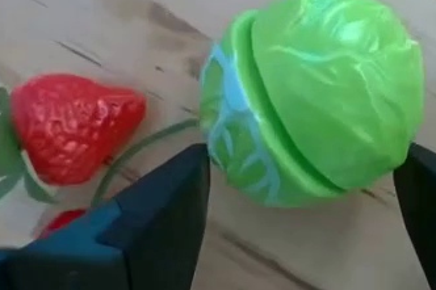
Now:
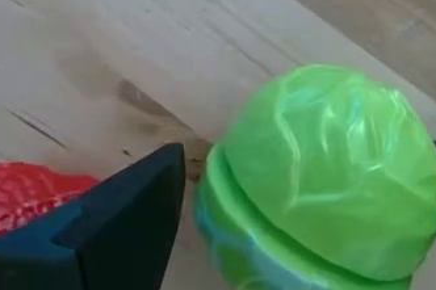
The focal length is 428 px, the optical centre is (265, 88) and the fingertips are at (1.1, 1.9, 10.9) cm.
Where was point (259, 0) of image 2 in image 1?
out of view
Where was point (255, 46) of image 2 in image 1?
out of view
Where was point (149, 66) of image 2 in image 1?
out of view
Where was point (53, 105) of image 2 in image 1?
[92, 31]
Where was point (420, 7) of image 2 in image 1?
out of view
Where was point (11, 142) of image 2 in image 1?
[58, 67]
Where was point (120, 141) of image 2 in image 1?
[152, 58]
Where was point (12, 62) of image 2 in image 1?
out of view
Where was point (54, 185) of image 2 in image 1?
[98, 90]
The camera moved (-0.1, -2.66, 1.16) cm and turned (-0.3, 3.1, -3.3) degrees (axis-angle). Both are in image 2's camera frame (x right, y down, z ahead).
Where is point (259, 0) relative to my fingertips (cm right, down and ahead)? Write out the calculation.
Same point in image 1: out of view, so can't triangulate
Estimated depth ≈ 11.3 cm
Right of the camera = (x − centre x) × depth / focal length = (259 − 265) × 11.3 / 428 = -0.2 cm
Down from the camera = (y − centre y) × depth / focal length = (0 − 88) × 11.3 / 428 = -2.3 cm
From the fingertips = (right, down, depth) − fingertips = (-0.2, -2.3, 11.3) − (1.1, 1.9, 10.9) = (-1.3, -4.2, 0.4) cm
If I closed now, would that point be between the fingertips? no
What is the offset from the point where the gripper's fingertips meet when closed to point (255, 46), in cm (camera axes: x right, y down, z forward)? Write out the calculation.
Same point in image 1: out of view, so can't triangulate
Estimated depth ≈ 11.3 cm
Right of the camera = (x − centre x) × depth / focal length = (255 − 265) × 11.3 / 428 = -0.3 cm
Down from the camera = (y − centre y) × depth / focal length = (46 − 88) × 11.3 / 428 = -1.1 cm
From the fingertips = (right, down, depth) − fingertips = (-0.3, -1.1, 11.3) − (1.1, 1.9, 10.9) = (-1.4, -3.0, 0.4) cm
If I closed now, would that point be between the fingertips? no
